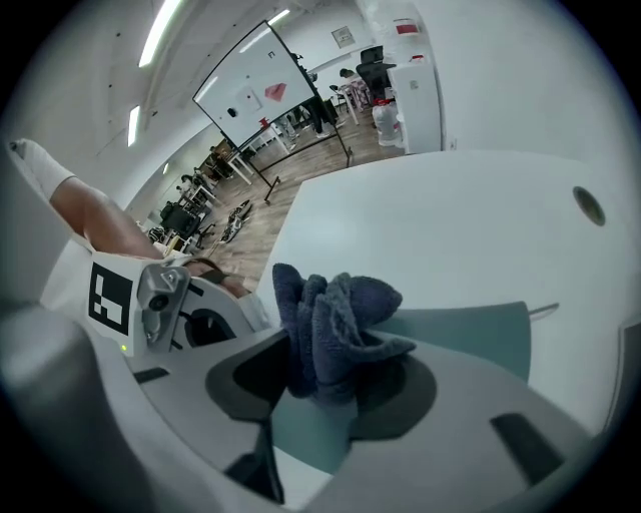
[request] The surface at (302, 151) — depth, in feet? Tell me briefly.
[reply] The depth of the surface at (302, 151) is 8.1 ft.
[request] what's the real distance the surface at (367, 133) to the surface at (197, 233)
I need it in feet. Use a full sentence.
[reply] A string stretched from the surface at (367, 133) to the surface at (197, 233) would measure 12.3 ft.
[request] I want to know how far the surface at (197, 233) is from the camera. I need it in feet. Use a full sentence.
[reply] The camera sees the surface at (197, 233) at a depth of 9.0 ft.
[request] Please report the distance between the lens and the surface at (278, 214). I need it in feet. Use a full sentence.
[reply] In camera coordinates, the surface at (278, 214) has a depth of 5.7 ft.
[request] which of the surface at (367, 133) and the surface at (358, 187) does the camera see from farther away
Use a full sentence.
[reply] Between the surface at (367, 133) and the surface at (358, 187), the more distant from the lens is the surface at (367, 133).
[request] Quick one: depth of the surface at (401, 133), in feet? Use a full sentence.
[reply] From the viewpoint of this photo, the surface at (401, 133) is 3.8 ft away.
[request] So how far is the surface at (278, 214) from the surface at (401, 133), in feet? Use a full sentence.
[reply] The surface at (278, 214) and the surface at (401, 133) sit about 5.3 ft from each other.
